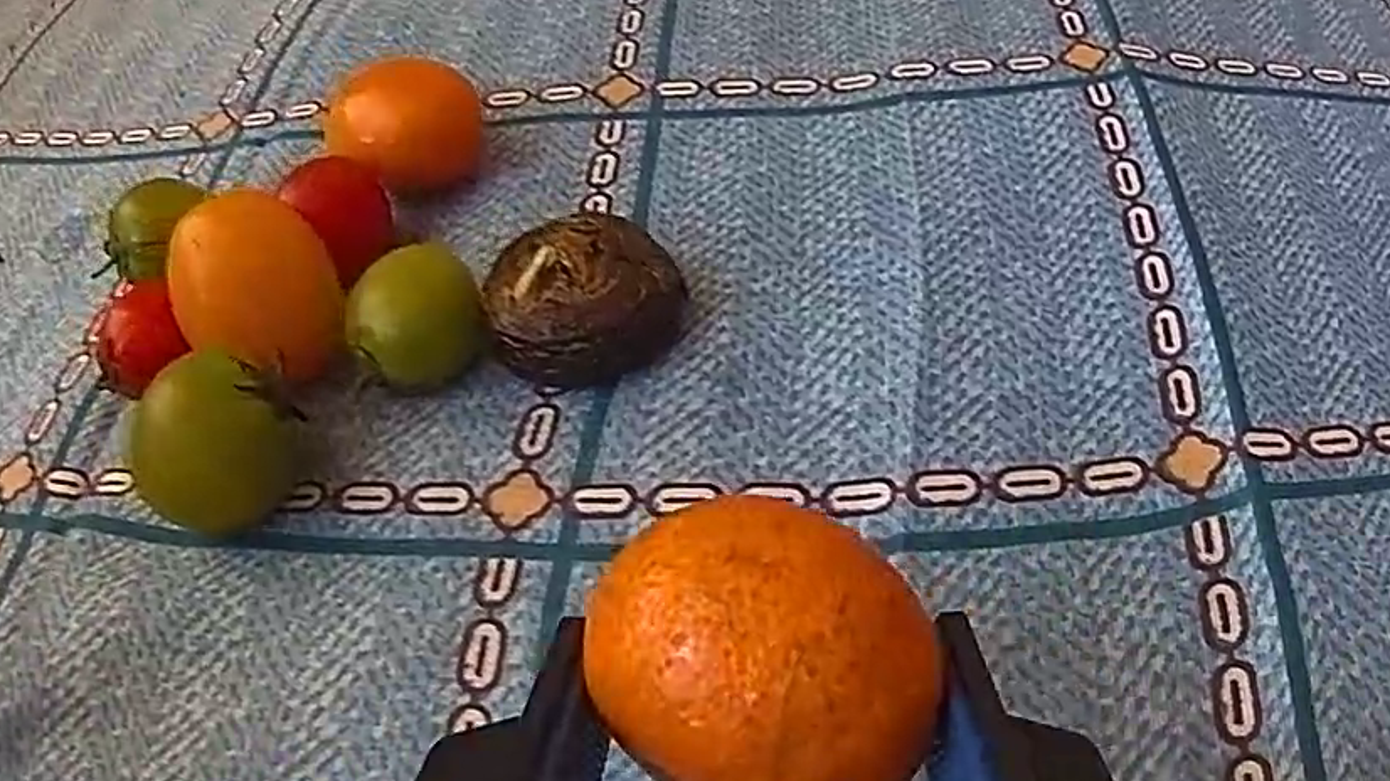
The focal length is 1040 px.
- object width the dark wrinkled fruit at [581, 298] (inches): 1.5
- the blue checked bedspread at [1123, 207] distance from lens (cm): 22.9
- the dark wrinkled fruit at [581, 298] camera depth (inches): 7.7
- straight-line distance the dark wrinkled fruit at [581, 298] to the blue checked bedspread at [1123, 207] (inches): 4.9
